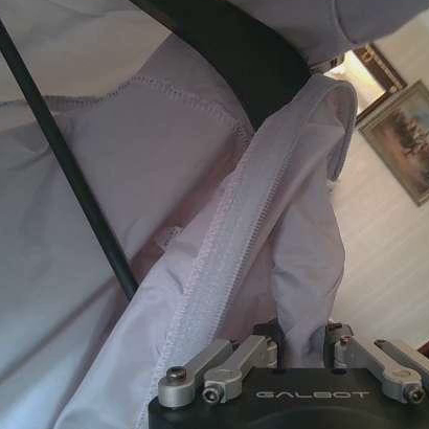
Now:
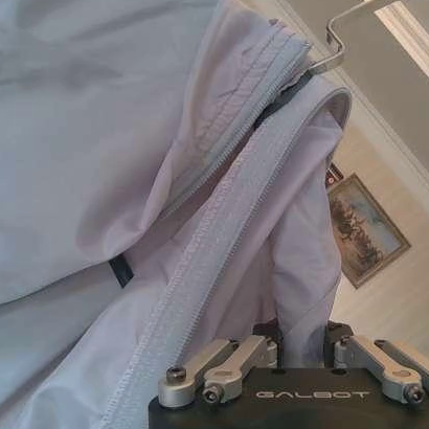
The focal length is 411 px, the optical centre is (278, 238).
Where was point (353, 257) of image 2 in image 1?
[415, 174]
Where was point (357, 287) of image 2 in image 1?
[419, 204]
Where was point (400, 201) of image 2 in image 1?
out of view
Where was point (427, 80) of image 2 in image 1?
out of view
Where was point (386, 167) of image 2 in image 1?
out of view
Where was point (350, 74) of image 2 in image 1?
out of view
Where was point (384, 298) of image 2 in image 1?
out of view
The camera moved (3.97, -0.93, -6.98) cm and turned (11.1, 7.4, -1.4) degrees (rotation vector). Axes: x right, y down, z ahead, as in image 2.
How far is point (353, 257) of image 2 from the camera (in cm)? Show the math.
Match in image 1: (415, 174)
Lens distortion: small
Corrected for the turn = (415, 174) rotated by (-11.1, -7.4, 1.4) degrees = (357, 258)
Parallax in x = 357 − 353 = 4 px, too small to triangulate
Depth by eye ≈ 356.6 cm
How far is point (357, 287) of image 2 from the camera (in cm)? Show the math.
Match in image 1: (419, 204)
Lens distortion: small
Corrected for the turn = (419, 204) rotated by (-11.1, -7.4, 1.4) degrees = (362, 287)
Parallax in x = 362 − 357 = 5 px, too small to triangulate
Depth by eye ≈ 355.9 cm
